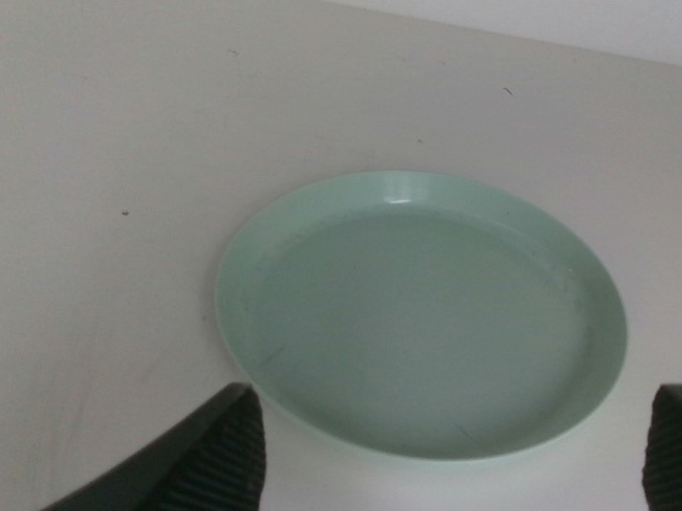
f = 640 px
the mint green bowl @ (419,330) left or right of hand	Left
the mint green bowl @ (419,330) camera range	0.305 meters
